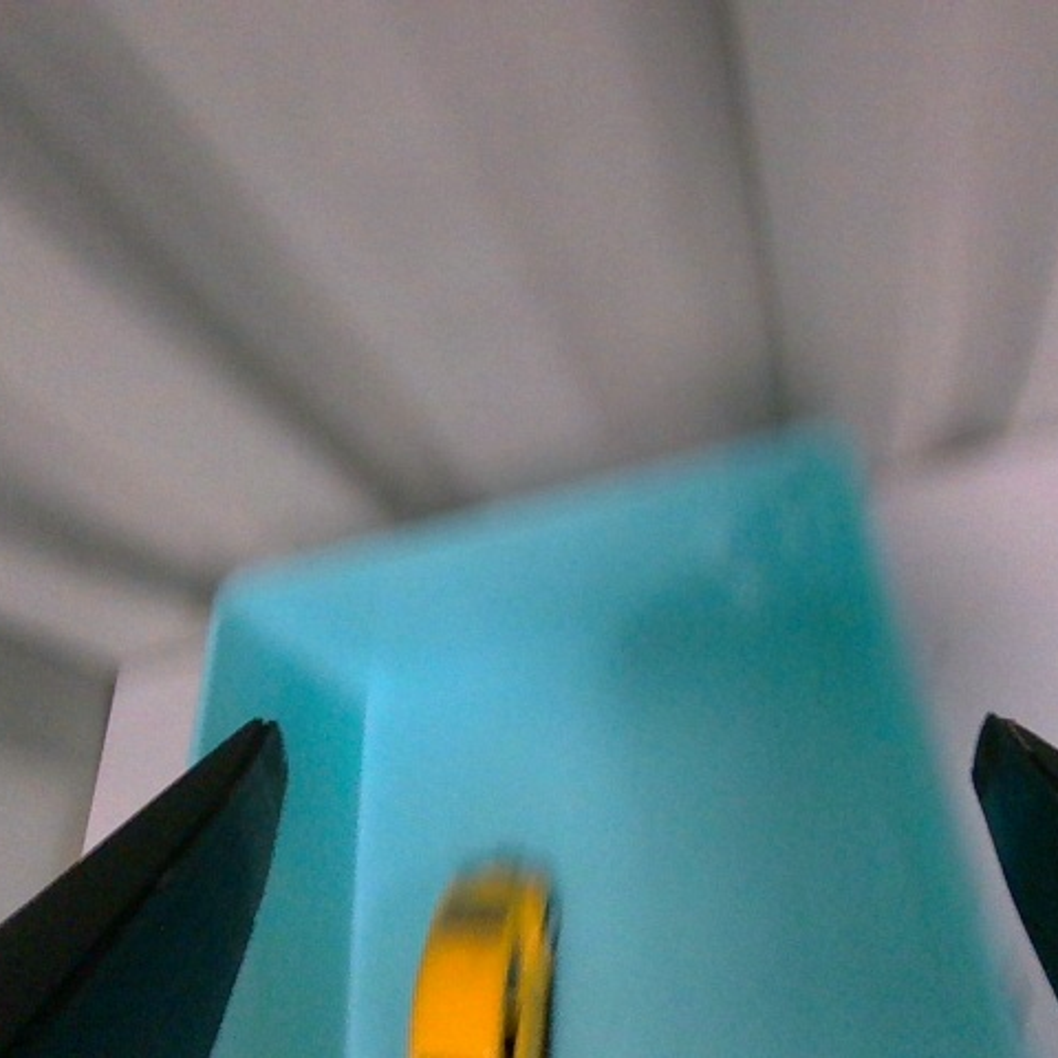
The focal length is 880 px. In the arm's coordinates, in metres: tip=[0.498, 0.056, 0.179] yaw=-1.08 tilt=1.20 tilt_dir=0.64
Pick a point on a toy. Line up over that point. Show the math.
Toy: pixel (486, 968)
Spot straight below the gripper: (811, 1038)
Offset right in the picture ≈ -0.094 m
Offset up in the picture ≈ 0.016 m
Picture right, in the arm's axes = (cos(yaw), sin(yaw)) = (cos(-1.08), sin(-1.08)) = (0.471, -0.882)
Picture up, in the arm's axes = (-sin(yaw), cos(yaw)) = (0.882, 0.471)
Move = offset right · picture right + offset up · picture up = -0.094 · (0.471, -0.882) + 0.016 · (0.882, 0.471) = (-0.030, 0.090) m
New position = tip + move = (0.498, 0.056) + (-0.030, 0.090) = (0.468, 0.146) m
Length of the move = √((-0.030)² + 0.090²) = 0.095 m
Already lined up (within 0.02 m)? 0.095 ≥ 0.02, so no
